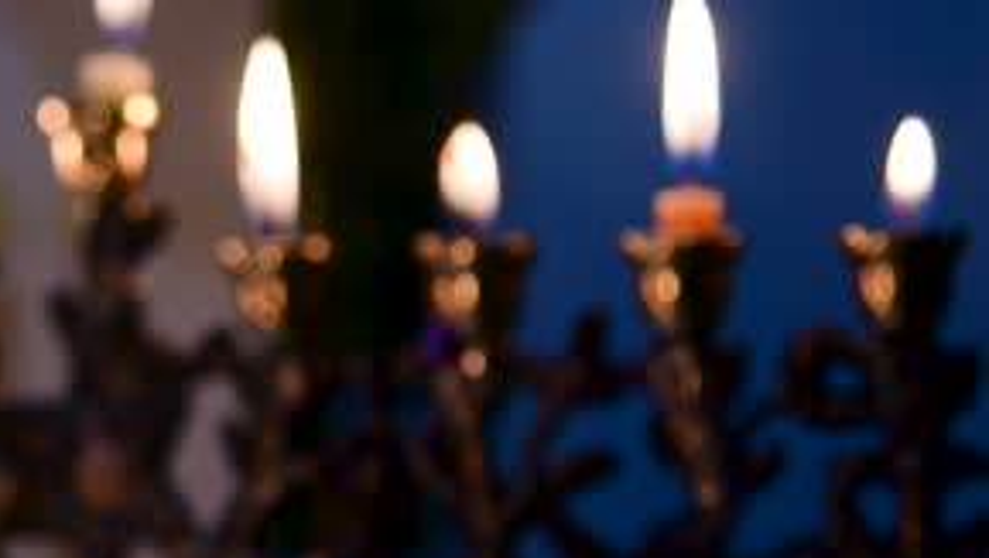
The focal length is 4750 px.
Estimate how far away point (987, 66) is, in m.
0.759
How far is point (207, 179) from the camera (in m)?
0.958
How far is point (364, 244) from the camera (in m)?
0.919
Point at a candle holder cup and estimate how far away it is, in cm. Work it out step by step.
Position in the image: (477, 285)
Edges: (453, 237), (504, 344)
Apparent size = sqrt((504 - 453)^2 + (344 - 237)^2) = 119 px
True size ≈ 1.8 cm
Distance = focal length * true size / apparent size = 4750 * 1.8 / 119 = 71.8 cm
